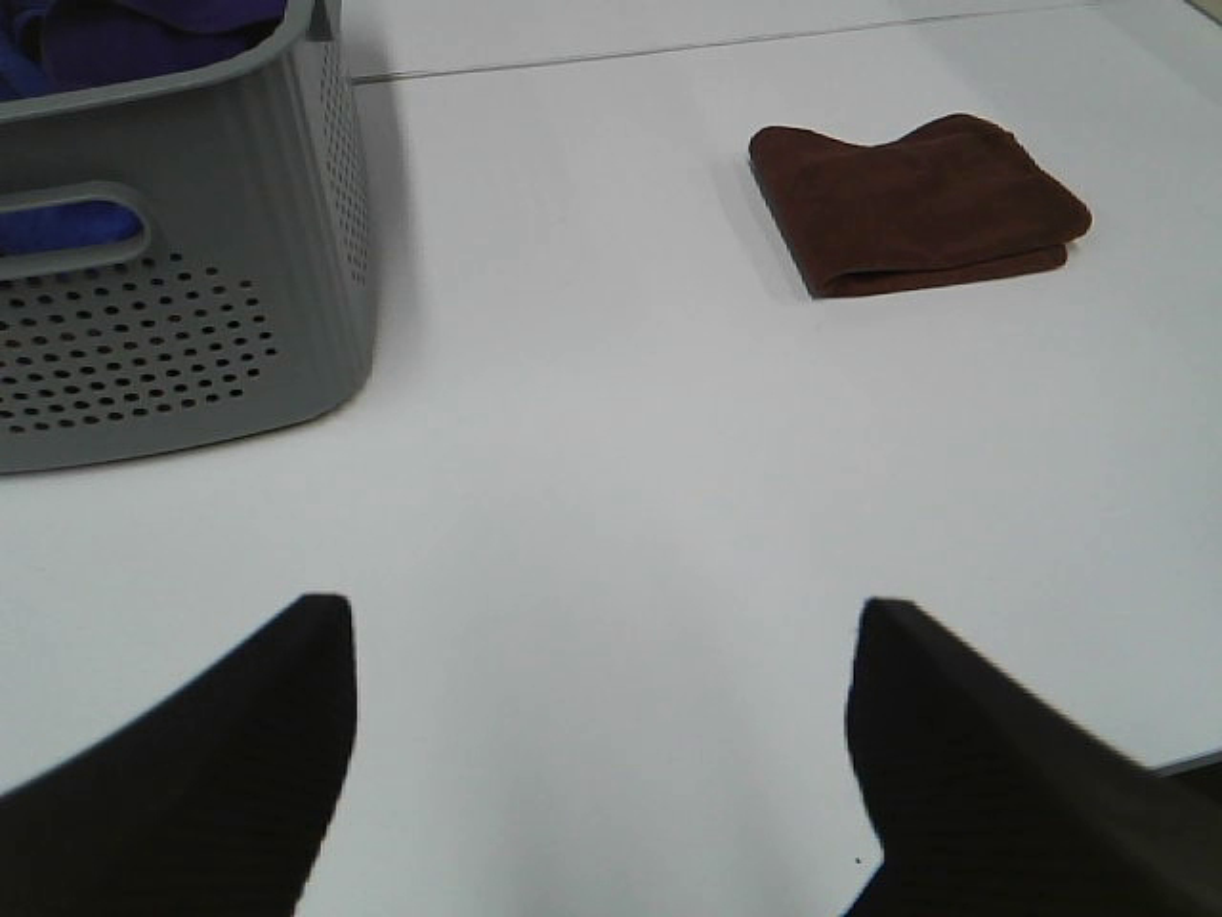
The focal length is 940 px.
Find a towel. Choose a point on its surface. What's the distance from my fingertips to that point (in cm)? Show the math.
Where the fingertips would meet: at (606, 664), depth ~ 12.1 cm
Towel: at (917, 203), depth ~ 57.6 cm
Forward = object depth - fingertip depth = 57.6 - 12.1 = 45.5 cm
Right of the fingertips ~ 18.9 cm
Down from the fingertips ~ -16.1 cm
Total distance = sqrt(forward**2 + right**2 + down**2) = sqrt(45.5**2 + 18.9**2 + (-16.1)**2) = 51.8 cm
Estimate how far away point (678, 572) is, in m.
0.415
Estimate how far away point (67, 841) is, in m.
0.066
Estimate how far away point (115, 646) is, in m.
0.389
